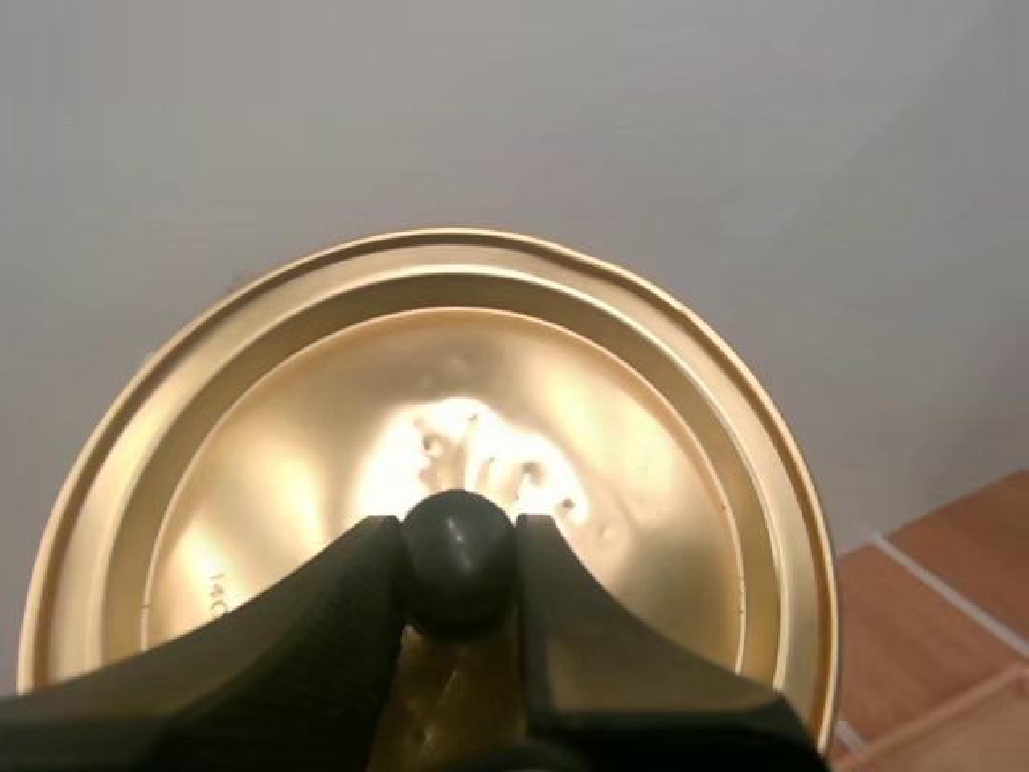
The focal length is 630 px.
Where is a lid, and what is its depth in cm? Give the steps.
Position in the image: (397, 369)
Endpoints: (85, 447), (818, 500)
Span in pixels = √((818 − 85)² + (500 − 447)²) = 735 px
Real span ≈ 15.8 cm
Depth = focal length × real span ÷ span in pixels = 630 × 15.8 ÷ 735 = 13.5 cm
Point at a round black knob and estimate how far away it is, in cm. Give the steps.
Position in the image: (459, 537)
Endpoints: (454, 639), (461, 491)
Span in pixels = √((461 − 454)² + (639 − 491)²) = 148 px
Real span ≈ 2.7 cm
Depth = focal length × real span ÷ span in pixels = 630 × 2.7 ÷ 148 = 11.5 cm
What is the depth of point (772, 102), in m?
0.334
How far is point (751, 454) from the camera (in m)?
0.144
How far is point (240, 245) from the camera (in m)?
0.269
